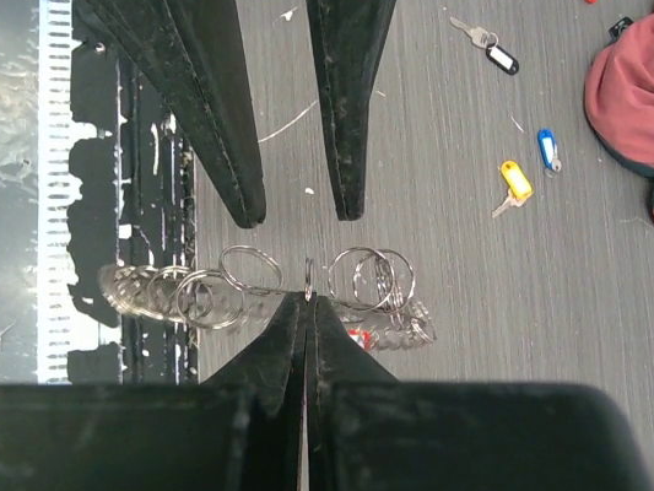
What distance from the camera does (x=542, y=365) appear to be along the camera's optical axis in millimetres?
557

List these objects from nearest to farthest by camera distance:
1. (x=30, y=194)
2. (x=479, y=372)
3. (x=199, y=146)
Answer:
(x=199, y=146) → (x=30, y=194) → (x=479, y=372)

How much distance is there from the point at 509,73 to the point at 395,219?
0.771 ft

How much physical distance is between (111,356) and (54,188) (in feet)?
0.527

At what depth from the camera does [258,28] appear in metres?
0.495

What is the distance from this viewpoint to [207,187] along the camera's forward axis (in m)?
0.467

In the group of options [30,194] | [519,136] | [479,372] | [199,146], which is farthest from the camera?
[519,136]

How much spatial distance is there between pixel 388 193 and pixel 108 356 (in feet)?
1.048

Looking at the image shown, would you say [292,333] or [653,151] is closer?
[292,333]

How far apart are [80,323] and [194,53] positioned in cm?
40.9

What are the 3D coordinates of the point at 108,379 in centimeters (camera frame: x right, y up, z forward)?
(-19.7, -12.1, 42.7)

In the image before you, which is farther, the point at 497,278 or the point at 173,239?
the point at 497,278

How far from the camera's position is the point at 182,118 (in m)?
0.091

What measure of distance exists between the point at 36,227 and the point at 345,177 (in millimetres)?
411

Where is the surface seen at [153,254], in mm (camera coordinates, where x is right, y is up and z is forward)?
(-163, -9, 448)

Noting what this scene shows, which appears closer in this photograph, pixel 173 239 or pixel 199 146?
pixel 199 146

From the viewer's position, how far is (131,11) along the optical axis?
2.98 inches

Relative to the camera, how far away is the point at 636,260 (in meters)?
0.607

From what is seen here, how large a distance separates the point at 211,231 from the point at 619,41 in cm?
53.5

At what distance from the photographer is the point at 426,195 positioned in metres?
0.533

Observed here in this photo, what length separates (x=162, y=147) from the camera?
0.458 m

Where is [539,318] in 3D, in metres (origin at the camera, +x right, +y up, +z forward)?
(0.244, -0.084, 0.560)

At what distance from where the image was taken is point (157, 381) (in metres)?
0.440
